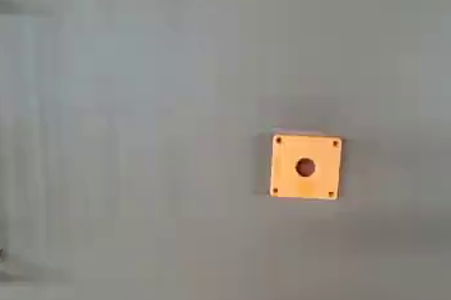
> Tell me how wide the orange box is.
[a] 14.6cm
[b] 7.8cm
[b] 7.8cm
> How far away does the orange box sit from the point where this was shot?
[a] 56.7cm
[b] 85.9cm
[a] 56.7cm
